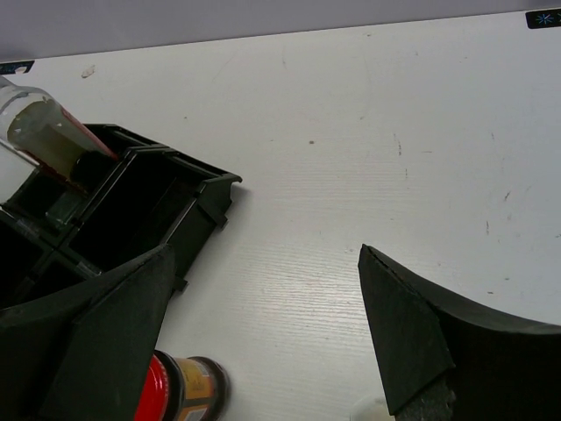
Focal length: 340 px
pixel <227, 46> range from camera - 576 millimetres.
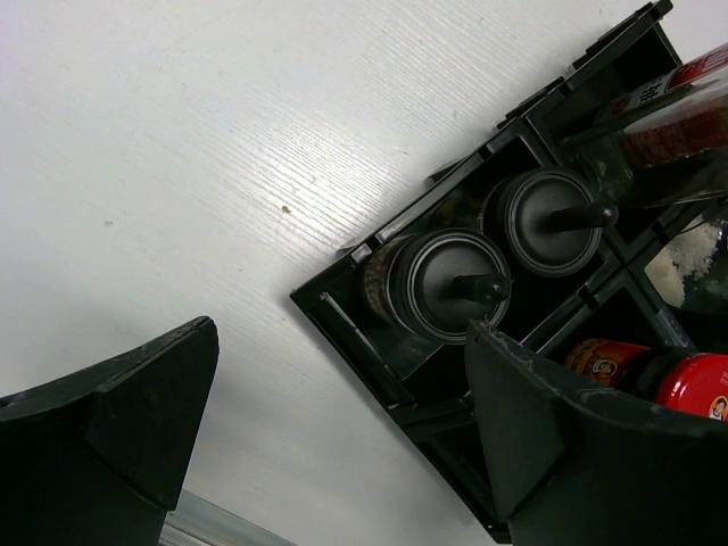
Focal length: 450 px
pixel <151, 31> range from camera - 303 millimetres.
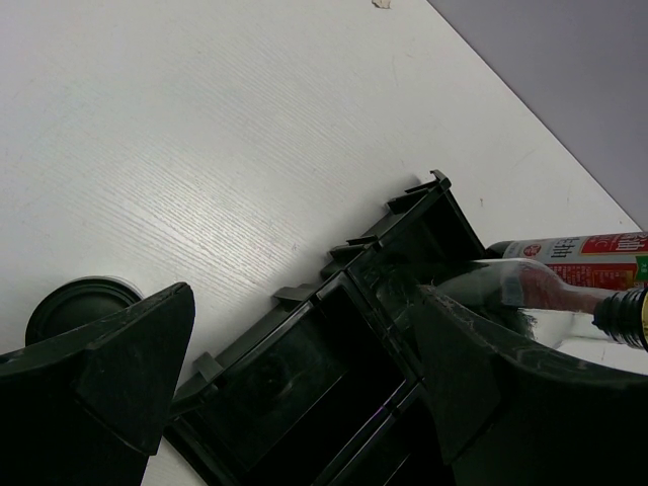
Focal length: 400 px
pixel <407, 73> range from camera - 459 millimetres.
